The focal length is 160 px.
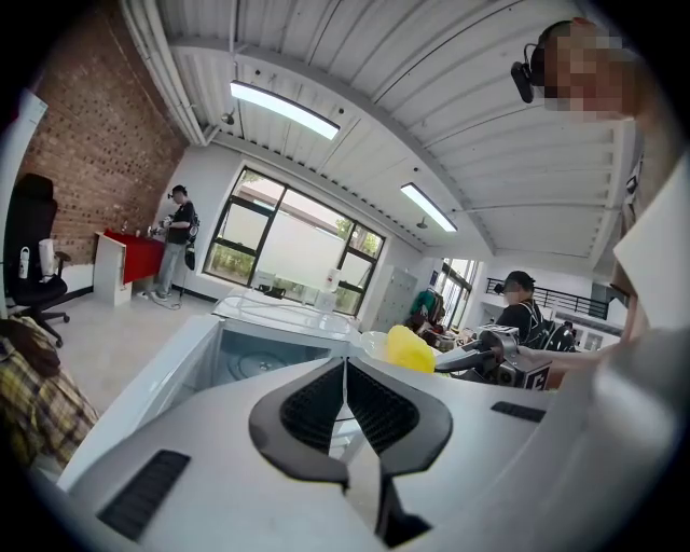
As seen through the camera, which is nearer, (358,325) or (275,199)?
(275,199)

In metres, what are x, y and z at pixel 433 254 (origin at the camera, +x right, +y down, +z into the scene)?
(2.406, -0.640, 4.030)

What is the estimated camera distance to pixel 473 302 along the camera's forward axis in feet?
19.595

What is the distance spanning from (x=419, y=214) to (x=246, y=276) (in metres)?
3.692

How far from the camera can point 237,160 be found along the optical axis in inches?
89.23

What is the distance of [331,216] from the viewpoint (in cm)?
353.0

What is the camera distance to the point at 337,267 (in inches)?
148.58

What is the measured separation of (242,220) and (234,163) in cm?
109.4

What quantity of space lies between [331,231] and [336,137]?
200.3cm

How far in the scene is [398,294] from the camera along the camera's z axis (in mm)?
3702

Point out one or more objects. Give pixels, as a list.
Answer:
- corn (410,350)

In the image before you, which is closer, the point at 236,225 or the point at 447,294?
the point at 236,225

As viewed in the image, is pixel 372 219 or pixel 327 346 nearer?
pixel 327 346

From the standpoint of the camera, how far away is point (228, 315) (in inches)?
12.47

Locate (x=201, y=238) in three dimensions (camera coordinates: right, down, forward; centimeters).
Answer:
(-248.9, -69.7, 225.8)

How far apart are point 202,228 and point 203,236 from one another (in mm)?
152

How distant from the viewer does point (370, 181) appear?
256.6 centimetres

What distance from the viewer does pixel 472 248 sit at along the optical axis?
3083 mm
